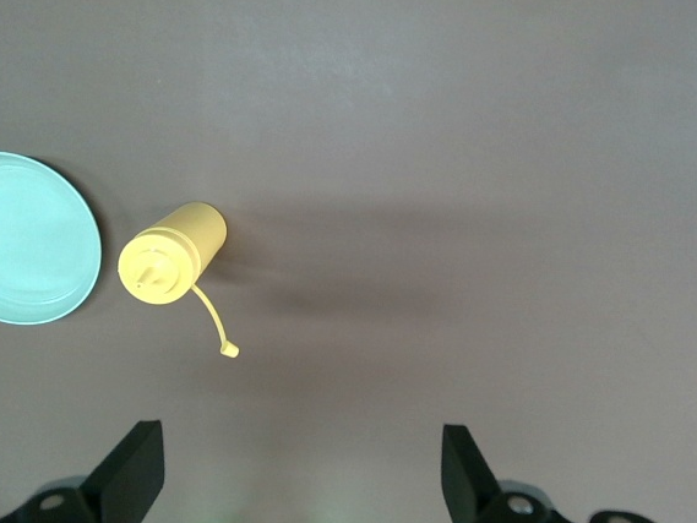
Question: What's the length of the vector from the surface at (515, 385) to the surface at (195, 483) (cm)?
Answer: Around 45.2 cm.

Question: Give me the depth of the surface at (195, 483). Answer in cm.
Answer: Around 64.4 cm.

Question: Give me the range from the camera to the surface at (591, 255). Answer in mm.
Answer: Around 574 mm.

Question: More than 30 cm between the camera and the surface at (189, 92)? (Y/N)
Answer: Y.

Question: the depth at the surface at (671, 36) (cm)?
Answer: Around 50.8 cm.

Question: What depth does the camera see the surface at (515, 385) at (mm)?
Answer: Around 620 mm.

